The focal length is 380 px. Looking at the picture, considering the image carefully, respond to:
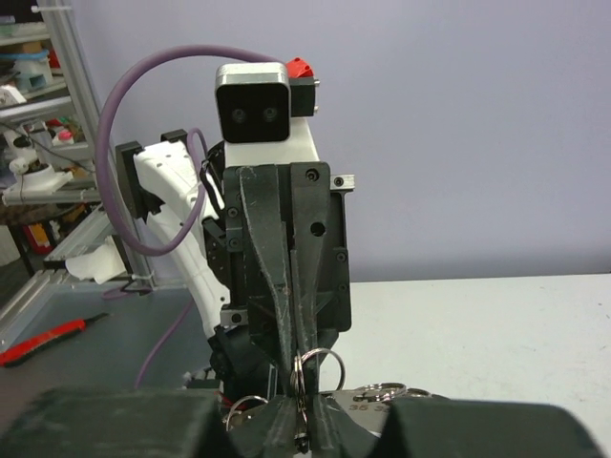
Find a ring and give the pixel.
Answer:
[329, 366]

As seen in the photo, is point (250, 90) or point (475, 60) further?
point (475, 60)

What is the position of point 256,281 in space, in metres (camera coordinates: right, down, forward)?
(-0.024, 0.027, 0.192)

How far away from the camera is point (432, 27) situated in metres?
0.559

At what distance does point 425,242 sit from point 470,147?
0.692 ft

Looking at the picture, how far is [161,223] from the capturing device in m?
0.508

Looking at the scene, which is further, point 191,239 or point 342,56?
point 342,56

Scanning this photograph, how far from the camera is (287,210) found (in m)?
0.193

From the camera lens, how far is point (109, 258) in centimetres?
85.7

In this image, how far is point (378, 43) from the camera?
22.54 inches

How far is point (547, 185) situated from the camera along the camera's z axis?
70.5 cm

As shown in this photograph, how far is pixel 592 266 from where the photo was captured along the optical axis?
31.55 inches

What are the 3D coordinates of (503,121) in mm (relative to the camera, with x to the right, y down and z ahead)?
(343, -182, 640)

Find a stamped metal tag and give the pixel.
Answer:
[377,402]

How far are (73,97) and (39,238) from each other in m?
1.765

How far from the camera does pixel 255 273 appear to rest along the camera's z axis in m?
0.192

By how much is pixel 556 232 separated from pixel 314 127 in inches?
21.26

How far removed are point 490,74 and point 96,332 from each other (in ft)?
2.650
